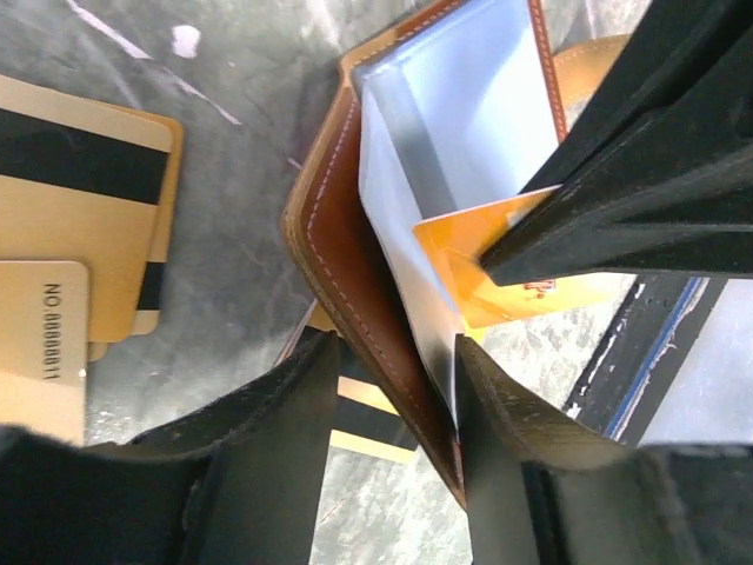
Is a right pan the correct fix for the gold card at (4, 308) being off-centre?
No
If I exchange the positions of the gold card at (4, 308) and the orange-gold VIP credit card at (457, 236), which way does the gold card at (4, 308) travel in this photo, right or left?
Right
